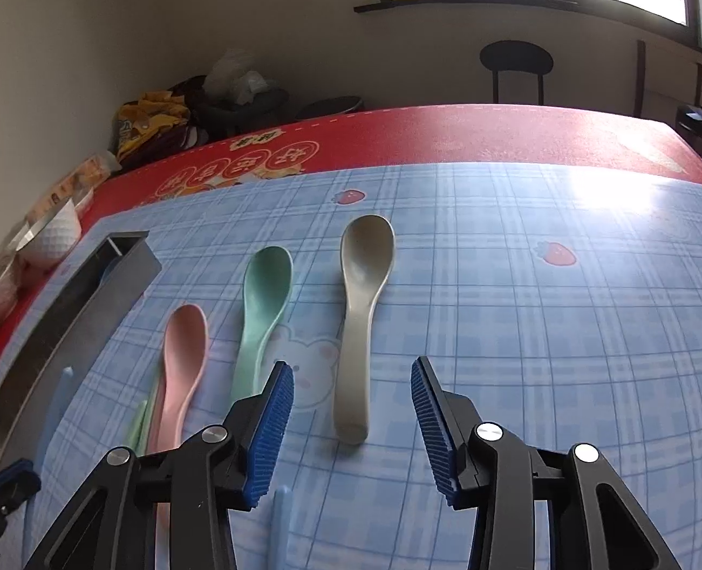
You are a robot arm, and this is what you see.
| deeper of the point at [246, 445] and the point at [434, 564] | the point at [434, 564] |
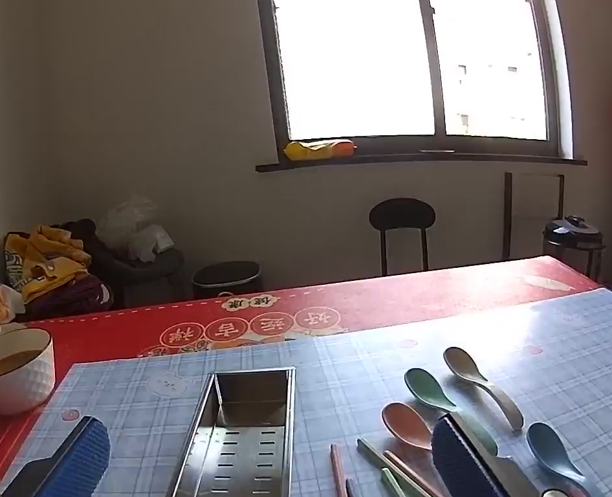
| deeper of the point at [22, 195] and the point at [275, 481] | the point at [22, 195] |
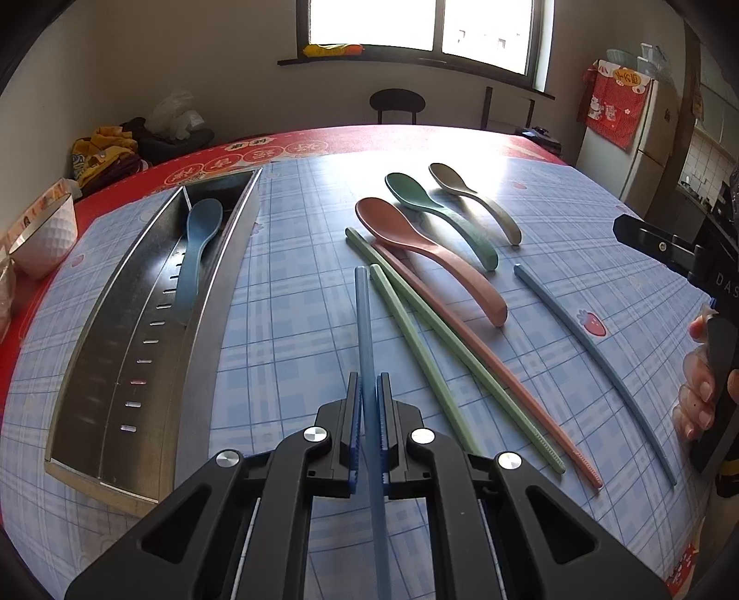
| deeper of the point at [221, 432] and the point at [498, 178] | the point at [498, 178] |
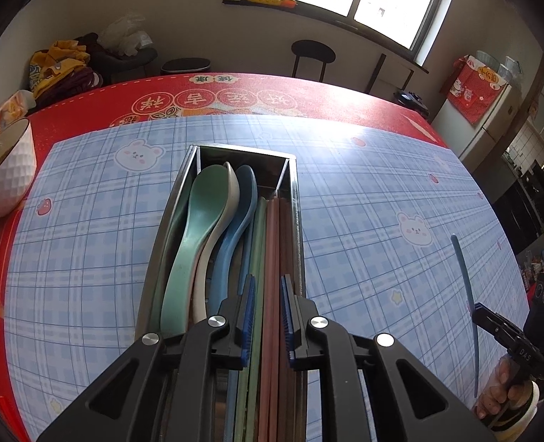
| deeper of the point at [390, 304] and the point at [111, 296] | the point at [390, 304] |
